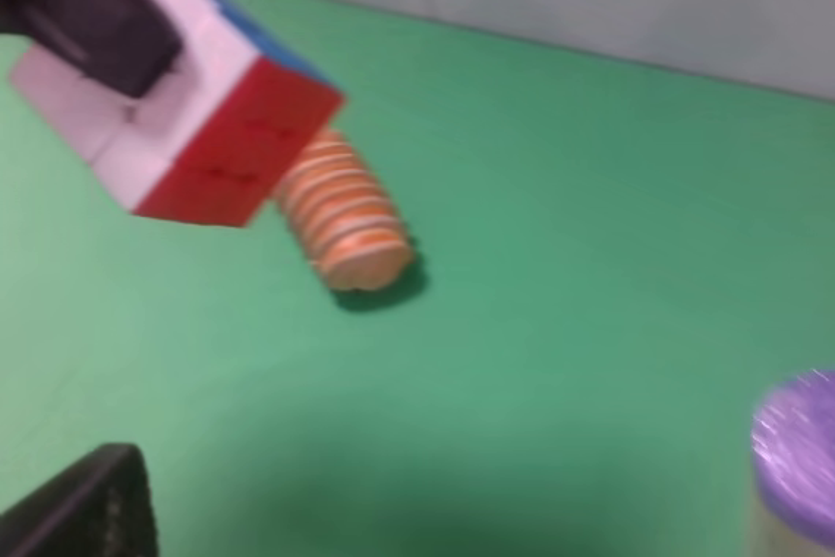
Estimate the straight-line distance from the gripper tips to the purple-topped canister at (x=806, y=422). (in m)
0.220
